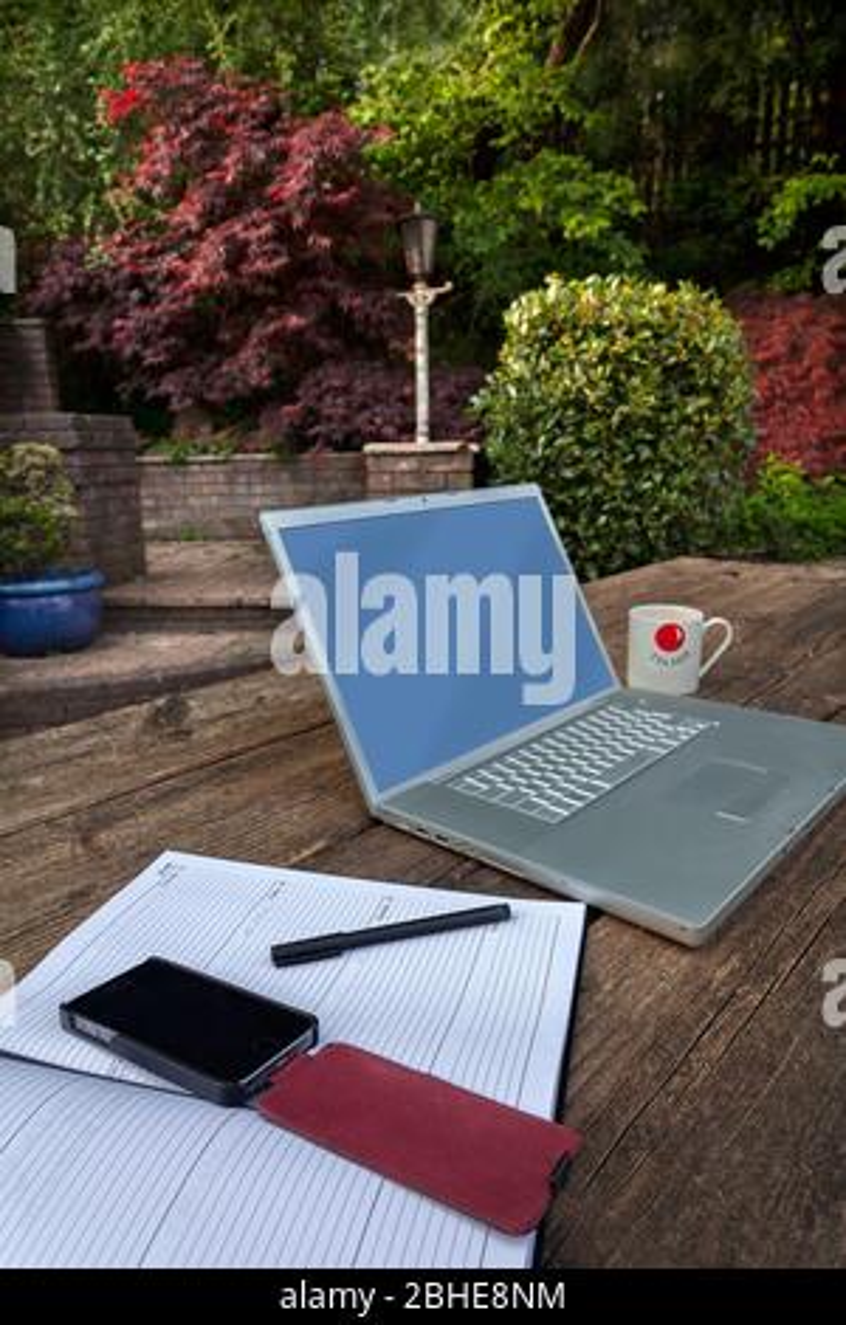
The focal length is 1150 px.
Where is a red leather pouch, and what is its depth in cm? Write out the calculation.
Position in the image: (424, 1134)
Opposite edges: (274, 1075), (556, 1185)
Size in pixels = √((556 − 274)² + (1185 − 1075)²) = 303 px
Physical size ≈ 13.9 cm
Distance = focal length × physical size ÷ size in pixels = 1150 × 13.9 ÷ 303 = 52.8 cm
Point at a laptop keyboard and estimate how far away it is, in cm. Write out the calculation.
Position in the image: (579, 759)
Opposite edges: (455, 790), (712, 723)
Size in pixels = √((712 − 455)² + (790 − 723)²) = 266 px
Physical size ≈ 20.8 cm
Distance = focal length × physical size ÷ size in pixels = 1150 × 20.8 ÷ 266 = 89.9 cm
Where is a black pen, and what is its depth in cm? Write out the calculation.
Position in the image: (384, 934)
Opposite edges: (272, 957), (509, 909)
Size in pixels = √((509 − 272)² + (957 − 909)²) = 242 px
Physical size ≈ 13.9 cm
Distance = focal length × physical size ÷ size in pixels = 1150 × 13.9 ÷ 242 = 66.1 cm
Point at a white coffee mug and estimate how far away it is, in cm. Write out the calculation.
Position in the image: (672, 646)
Opposite edges: (630, 666), (726, 621)
Size in pixels = √((726 − 630)² + (666 − 621)²) = 106 px
Physical size ≈ 10.1 cm
Distance = focal length × physical size ÷ size in pixels = 1150 × 10.1 ÷ 106 = 109.6 cm
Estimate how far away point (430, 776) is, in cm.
87.4
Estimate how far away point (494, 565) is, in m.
0.990
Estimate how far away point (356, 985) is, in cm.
63.7
